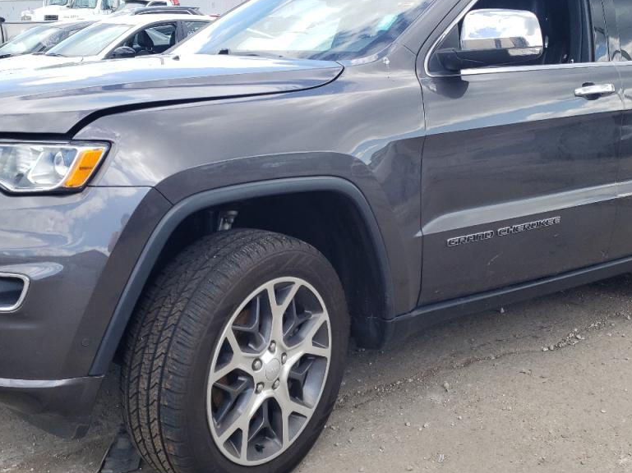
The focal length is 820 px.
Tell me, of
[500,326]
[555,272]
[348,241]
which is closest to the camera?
[348,241]

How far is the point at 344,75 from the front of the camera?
2.79 metres

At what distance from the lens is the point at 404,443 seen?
302 cm

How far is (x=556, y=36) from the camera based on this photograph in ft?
12.2

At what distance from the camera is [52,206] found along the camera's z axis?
218 centimetres

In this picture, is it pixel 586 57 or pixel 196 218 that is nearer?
pixel 196 218

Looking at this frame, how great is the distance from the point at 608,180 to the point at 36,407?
8.20 feet

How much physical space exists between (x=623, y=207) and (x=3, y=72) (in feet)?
8.54

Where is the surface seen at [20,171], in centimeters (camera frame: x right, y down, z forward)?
(-82, -18, 223)

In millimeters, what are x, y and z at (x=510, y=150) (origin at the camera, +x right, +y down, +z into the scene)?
(744, -329, 3127)

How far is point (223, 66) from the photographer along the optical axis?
9.10ft

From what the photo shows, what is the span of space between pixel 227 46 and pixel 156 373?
168 centimetres

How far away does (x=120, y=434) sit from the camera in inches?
118

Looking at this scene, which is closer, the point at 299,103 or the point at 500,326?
the point at 299,103

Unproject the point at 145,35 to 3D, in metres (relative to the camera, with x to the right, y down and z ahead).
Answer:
(-2.11, -2.49, 10.01)

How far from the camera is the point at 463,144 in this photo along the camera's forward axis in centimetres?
298

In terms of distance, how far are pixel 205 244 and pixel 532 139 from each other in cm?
143

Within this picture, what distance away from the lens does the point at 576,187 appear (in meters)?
3.40

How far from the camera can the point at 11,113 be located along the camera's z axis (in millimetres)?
2255

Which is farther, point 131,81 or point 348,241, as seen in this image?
point 348,241

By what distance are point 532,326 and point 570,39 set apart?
1.44m

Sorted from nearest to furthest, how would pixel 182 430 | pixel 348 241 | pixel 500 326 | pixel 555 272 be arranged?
pixel 182 430, pixel 348 241, pixel 555 272, pixel 500 326

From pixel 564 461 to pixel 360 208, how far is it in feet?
3.79
